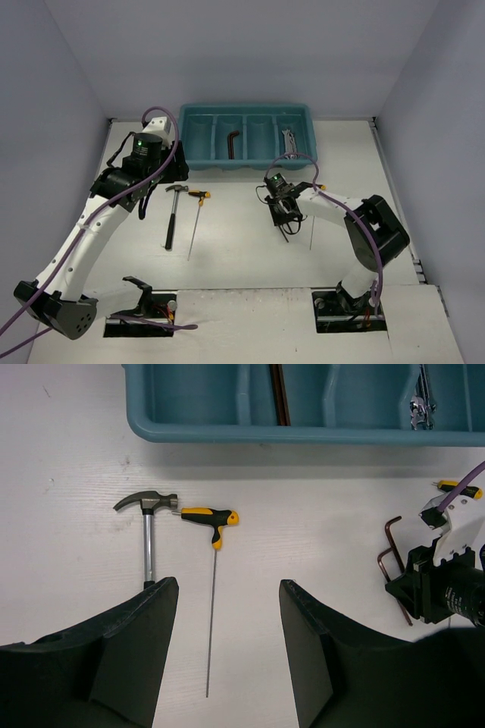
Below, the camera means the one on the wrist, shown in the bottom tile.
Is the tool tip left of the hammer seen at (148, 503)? no
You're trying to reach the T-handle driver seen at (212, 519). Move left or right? left
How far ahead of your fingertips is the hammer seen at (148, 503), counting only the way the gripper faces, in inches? 8
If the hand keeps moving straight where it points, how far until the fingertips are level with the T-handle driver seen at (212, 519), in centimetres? 20
